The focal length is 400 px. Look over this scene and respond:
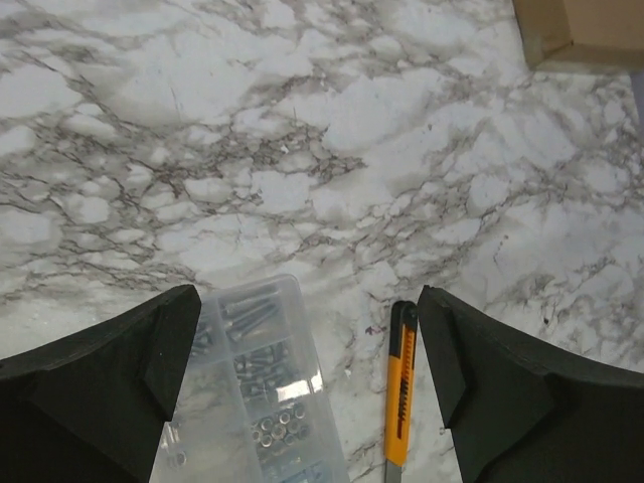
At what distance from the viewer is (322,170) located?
0.394 metres

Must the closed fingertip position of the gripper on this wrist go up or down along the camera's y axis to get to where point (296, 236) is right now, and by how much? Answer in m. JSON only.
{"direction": "up", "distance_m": 0.028}

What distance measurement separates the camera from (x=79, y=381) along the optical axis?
80 millimetres

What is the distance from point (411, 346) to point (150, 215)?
27.2 cm

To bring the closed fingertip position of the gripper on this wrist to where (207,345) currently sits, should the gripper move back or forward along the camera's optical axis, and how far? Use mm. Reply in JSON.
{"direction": "forward", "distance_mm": 177}

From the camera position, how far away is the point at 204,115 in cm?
35.1

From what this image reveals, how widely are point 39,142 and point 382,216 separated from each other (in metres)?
0.307

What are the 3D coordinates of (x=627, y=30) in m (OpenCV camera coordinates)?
(0.428, -0.305, 0.554)

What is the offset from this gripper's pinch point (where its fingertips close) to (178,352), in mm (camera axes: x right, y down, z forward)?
(-43, 17, -15)

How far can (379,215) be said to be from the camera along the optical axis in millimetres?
417

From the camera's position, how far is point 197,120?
347mm

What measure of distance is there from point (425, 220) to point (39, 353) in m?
0.400

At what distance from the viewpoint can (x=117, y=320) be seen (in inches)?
4.16

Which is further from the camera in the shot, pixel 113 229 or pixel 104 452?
pixel 113 229

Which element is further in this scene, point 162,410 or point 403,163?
point 403,163

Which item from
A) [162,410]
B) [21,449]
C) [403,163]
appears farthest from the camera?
[403,163]

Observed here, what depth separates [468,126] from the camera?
487 mm

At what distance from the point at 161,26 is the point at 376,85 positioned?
221 mm

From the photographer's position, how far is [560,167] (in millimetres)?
555

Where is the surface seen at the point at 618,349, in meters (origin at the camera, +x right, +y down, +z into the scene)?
(0.424, 0.149, 0.564)

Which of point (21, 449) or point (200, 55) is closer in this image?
point (21, 449)

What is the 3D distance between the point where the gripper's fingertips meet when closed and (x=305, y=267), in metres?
0.226

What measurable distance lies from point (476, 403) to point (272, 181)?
0.302 metres

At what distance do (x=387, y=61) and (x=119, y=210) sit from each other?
0.325 m

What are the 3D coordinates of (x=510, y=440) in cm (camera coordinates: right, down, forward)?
(3.8, 4.0, 8.1)

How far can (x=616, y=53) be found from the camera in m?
0.557

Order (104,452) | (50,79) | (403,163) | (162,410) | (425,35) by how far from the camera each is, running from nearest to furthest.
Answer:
(104,452), (162,410), (50,79), (403,163), (425,35)
